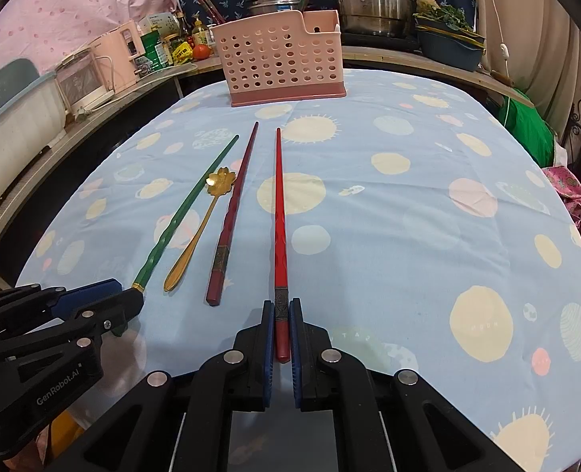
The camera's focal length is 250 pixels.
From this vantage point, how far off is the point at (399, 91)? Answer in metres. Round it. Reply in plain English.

The point at (399, 91) sits 0.34 m from the camera.

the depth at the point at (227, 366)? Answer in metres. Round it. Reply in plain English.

From where the picture was taken, the point at (227, 366) is about 0.07 m away.

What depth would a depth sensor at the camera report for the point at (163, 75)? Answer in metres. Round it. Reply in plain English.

The camera sees the point at (163, 75) at a depth of 0.51 m.

